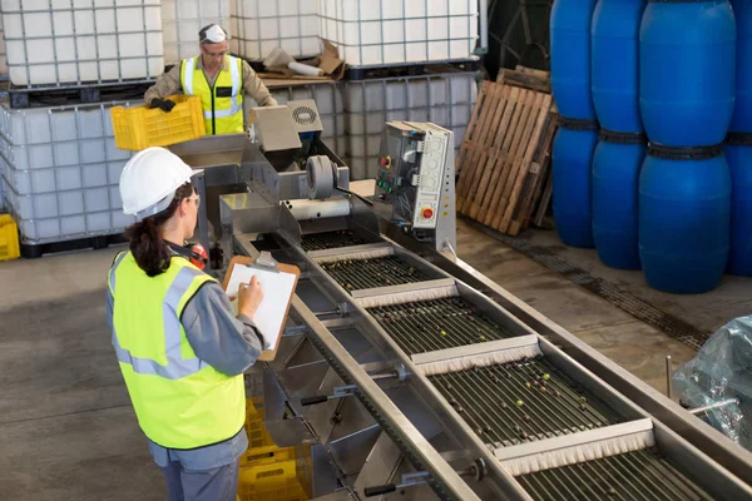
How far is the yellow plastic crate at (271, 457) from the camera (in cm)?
435.2
